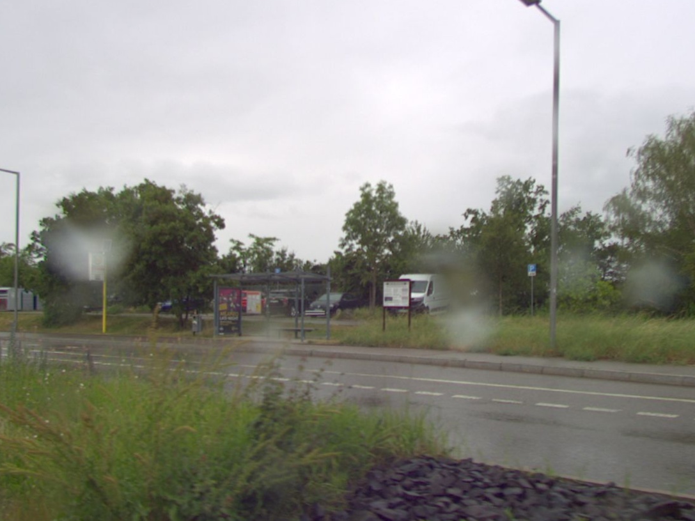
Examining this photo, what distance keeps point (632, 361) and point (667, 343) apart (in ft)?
2.91

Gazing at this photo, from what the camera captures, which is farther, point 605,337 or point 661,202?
point 661,202

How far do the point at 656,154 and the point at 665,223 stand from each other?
5386 millimetres

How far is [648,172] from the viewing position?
34376mm

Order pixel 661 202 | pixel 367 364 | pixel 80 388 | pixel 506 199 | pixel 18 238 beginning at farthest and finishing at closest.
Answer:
1. pixel 506 199
2. pixel 661 202
3. pixel 18 238
4. pixel 367 364
5. pixel 80 388

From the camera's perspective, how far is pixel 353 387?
1177cm

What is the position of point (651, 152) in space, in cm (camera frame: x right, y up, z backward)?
(1587, 544, -3394)

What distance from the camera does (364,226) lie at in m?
34.6

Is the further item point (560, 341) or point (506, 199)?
point (506, 199)

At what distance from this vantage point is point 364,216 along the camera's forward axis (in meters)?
35.0

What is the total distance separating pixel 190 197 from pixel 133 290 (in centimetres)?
468

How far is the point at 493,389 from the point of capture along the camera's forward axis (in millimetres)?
11033

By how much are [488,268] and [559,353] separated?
82.8ft

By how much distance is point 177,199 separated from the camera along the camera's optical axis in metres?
28.8

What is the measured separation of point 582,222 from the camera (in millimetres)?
61452

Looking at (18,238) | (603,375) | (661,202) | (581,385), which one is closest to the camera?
(581,385)

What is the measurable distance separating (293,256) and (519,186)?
71.5ft

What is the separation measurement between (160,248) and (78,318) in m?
9.21

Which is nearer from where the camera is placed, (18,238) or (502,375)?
(502,375)

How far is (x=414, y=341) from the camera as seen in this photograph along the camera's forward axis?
1940cm

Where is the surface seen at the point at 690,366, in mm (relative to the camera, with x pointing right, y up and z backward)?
(6977, -2109, -13032)

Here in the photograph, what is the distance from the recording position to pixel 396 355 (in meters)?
17.2

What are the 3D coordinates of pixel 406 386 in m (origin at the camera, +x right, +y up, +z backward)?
(1.08, -2.27, -11.69)
